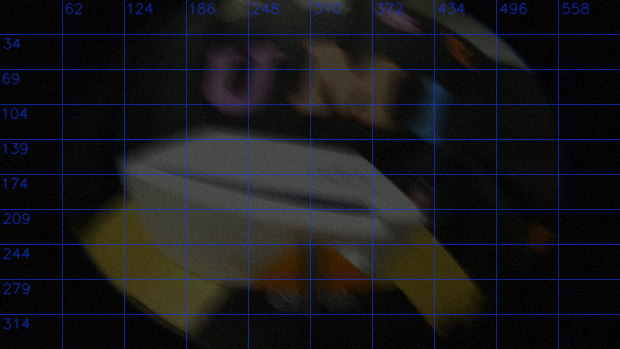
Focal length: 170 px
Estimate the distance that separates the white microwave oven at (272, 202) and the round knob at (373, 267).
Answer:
17.6 cm
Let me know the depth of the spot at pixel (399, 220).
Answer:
15.2 cm
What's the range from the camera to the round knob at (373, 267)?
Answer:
18.7 cm
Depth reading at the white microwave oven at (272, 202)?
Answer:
13.5 cm
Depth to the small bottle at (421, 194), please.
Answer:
48.5 cm
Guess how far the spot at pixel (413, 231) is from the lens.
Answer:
16.1 cm
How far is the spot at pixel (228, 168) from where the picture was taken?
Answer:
17.7 cm
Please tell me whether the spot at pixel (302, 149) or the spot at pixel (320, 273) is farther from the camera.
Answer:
the spot at pixel (302, 149)
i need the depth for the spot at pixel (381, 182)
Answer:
23.3 cm
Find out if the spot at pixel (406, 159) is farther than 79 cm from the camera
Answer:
no
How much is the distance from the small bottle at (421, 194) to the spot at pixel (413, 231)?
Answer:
41.5 cm
